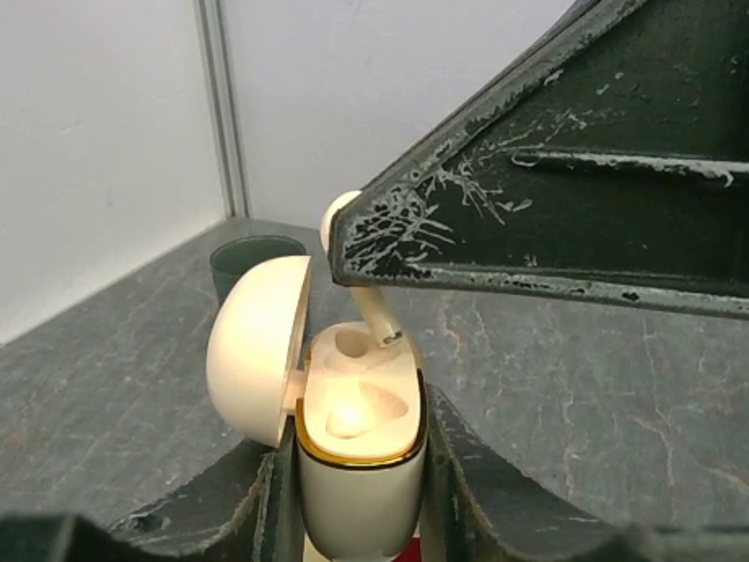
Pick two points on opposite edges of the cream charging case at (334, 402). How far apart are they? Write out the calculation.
True span ≈ 5.1 cm
Edge pixels: (243, 277), (416, 516)
Span in the image = √((416 − 243)² + (516 − 277)²) = 295 px
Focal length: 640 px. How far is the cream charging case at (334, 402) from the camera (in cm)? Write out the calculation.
Distance from the camera = focal length × true span / span in the image = 640 × 5.1 / 295 = 11.1 cm
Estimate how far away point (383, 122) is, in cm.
80.3
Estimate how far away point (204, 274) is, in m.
0.764
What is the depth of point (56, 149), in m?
0.684
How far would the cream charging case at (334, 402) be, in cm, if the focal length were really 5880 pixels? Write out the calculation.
Distance from the camera = focal length × true span / span in the image = 5880 × 5.1 / 295 = 101.7 cm
